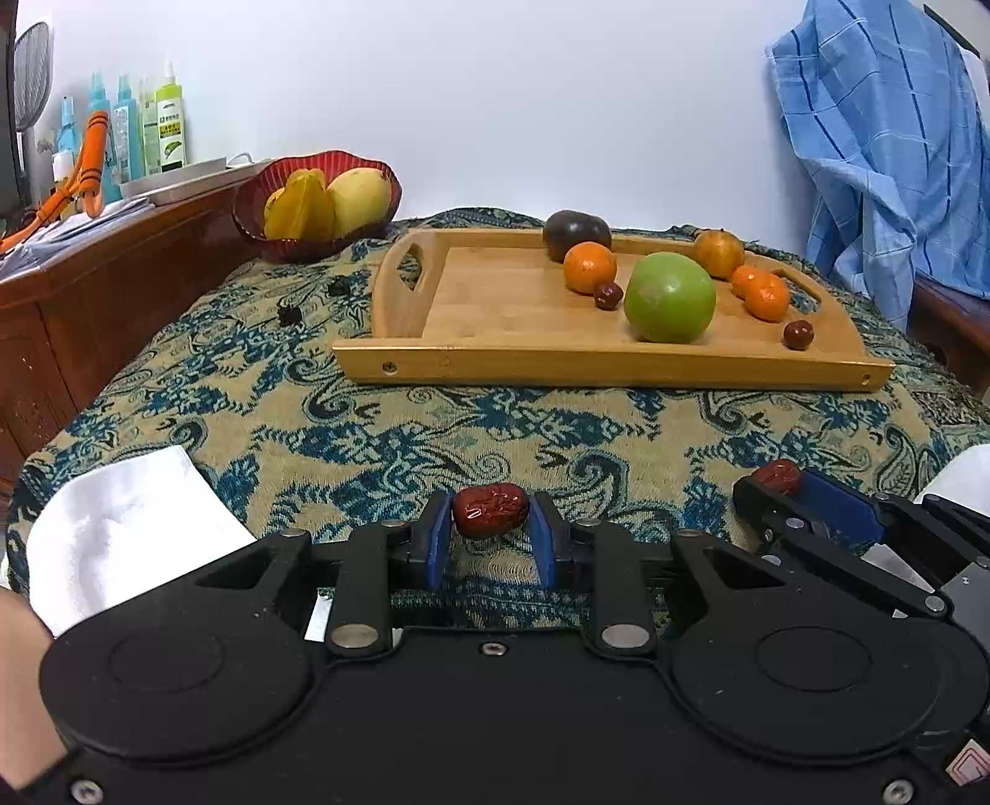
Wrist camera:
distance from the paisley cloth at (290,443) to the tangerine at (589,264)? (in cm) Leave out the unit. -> 24.2
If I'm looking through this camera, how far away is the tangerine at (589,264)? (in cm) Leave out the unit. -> 33.3
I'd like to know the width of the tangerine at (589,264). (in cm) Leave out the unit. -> 4.1
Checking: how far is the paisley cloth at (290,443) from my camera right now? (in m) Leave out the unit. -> 0.220
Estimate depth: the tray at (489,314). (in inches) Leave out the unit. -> 12.5
